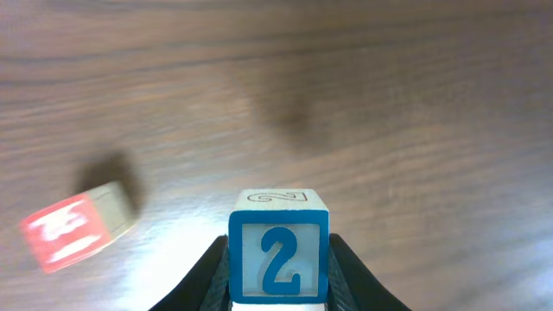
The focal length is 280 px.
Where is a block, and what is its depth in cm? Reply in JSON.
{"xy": [279, 216], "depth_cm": 7.9}
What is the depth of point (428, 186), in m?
0.170
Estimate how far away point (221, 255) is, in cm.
7.9
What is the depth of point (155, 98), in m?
0.163
